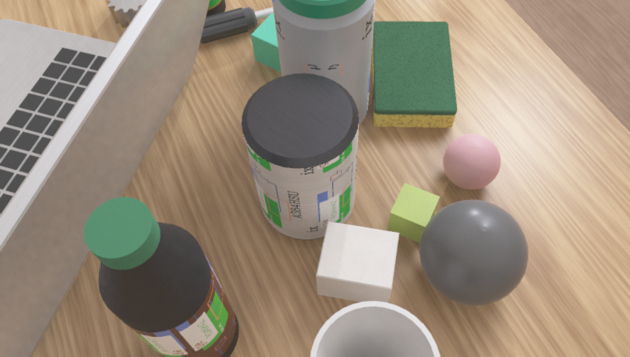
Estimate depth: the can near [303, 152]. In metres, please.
0.331
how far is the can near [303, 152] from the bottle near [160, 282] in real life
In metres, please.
0.115
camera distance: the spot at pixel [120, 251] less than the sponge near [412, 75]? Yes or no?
Yes.
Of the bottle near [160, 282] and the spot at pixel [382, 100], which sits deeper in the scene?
spot at pixel [382, 100]
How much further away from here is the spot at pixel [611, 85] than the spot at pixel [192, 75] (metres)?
1.059
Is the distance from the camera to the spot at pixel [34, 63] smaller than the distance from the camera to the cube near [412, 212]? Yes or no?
No.
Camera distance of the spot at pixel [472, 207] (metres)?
0.357
